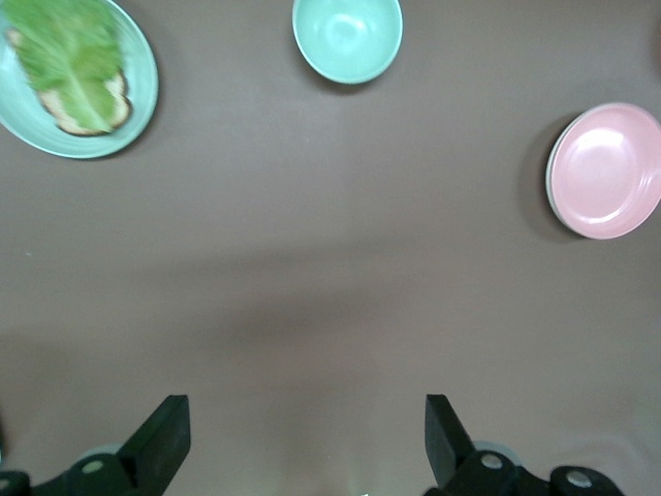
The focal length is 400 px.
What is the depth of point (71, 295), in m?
0.552
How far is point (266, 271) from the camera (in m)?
0.582
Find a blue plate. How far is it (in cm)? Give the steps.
Location: (349, 38)
Edges: (296, 41), (400, 41)
Apparent span = 400 - 296 = 104 px
Physical span ≈ 12.8 cm
Distance = focal length · physical span / apparent span = 400 · 12.8 / 104 = 49.2 cm
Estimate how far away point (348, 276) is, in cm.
60.1
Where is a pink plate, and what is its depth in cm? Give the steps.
Location: (604, 160)
Edges: (603, 105), (603, 238)
Apparent span = 238 - 105 = 133 px
Physical span ≈ 19.9 cm
Distance = focal length · physical span / apparent span = 400 · 19.9 / 133 = 59.8 cm
